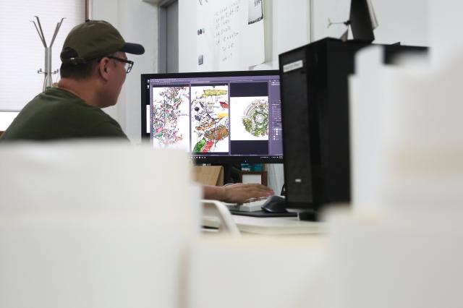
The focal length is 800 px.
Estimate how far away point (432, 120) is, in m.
1.11
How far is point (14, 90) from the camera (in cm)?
519.0
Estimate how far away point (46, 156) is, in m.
1.14
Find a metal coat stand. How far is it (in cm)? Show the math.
Location: (47, 52)
Endpoints: (37, 16), (44, 91)
Apparent size = sqrt((44 - 37)^2 + (91 - 16)^2) = 75 px
Physical size: about 45.9 cm
Depth = focal length * physical size / apparent size = 800 * 45.9 / 75 = 489.6 cm
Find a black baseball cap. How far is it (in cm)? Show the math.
Location: (95, 43)
Endpoints: (63, 45), (142, 45)
Apparent size = 142 - 63 = 79 px
Physical size: about 27.3 cm
Depth = focal length * physical size / apparent size = 800 * 27.3 / 79 = 276.5 cm
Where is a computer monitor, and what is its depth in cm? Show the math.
Location: (215, 115)
Endpoints: (141, 105), (280, 123)
Apparent size = sqrt((280 - 141)^2 + (123 - 105)^2) = 140 px
Physical size: about 53.2 cm
Depth = focal length * physical size / apparent size = 800 * 53.2 / 140 = 304.0 cm
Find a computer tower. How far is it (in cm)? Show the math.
Location: (320, 121)
Endpoints: (305, 217), (331, 38)
Apparent size = sqrt((331 - 305)^2 + (217 - 38)^2) = 181 px
Physical size: about 44.7 cm
Depth = focal length * physical size / apparent size = 800 * 44.7 / 181 = 197.6 cm
